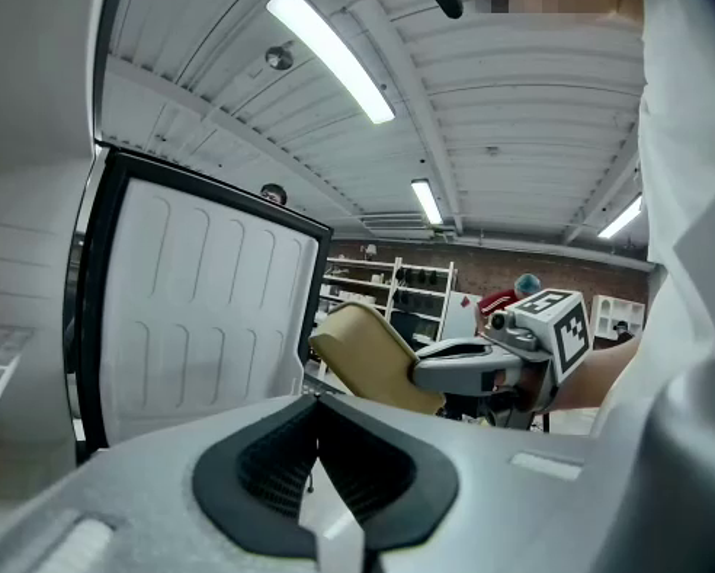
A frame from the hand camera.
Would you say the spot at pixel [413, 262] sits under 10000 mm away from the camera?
yep
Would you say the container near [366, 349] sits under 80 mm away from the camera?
nope
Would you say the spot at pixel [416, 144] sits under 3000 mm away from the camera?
yep
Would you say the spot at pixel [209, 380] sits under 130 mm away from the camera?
nope
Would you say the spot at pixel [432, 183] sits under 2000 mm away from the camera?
nope
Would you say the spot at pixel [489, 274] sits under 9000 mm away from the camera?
yep
